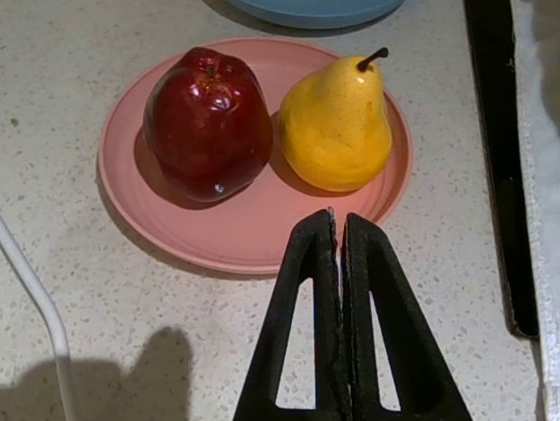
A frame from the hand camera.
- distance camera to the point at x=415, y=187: 399mm.
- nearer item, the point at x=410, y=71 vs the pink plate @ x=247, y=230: The pink plate @ x=247, y=230.
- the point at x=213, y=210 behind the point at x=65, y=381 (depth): 67mm.
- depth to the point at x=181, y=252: 337mm.
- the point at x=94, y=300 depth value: 335mm.
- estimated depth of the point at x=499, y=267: 365mm.
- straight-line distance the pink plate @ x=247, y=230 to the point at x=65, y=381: 136mm.
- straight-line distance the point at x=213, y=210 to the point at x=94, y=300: 91mm.
